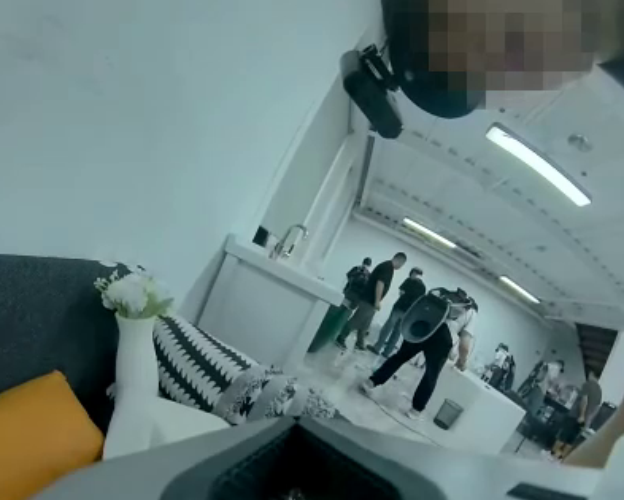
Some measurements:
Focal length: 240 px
Q1. Find how much deeper pixel (121, 172) is than the white vase at (132, 357) in this image. Tell me briefly.
A1. 5.4 centimeters behind.

Q2. Need depth of pixel (373, 208) from the camera. Tell me briefly.
A2. About 444.5 centimeters from the camera.

Q3. For my depth test, please say which of pixel (105, 224) and pixel (162, 169) is the farther object. Tell me briefly.
A3. Pixel (162, 169), by depth.

Q4. Hey, which is nearer the camera, pixel (348, 369) or pixel (226, 121)? Answer in a sentence.
A4. I'd say pixel (226, 121).

Q5. Camera-to-pixel (169, 403) range? Tell me briefly.
A5. Around 33.4 centimeters.

Q6. Estimate the distance that separates pixel (373, 208) and the white vase at (132, 357). Tell me briefly.
A6. ~445.4 centimeters

Q7. How much distance lies between pixel (348, 369) and pixel (121, 172), point to point? Tell me briefly.
A7. ~264.4 centimeters

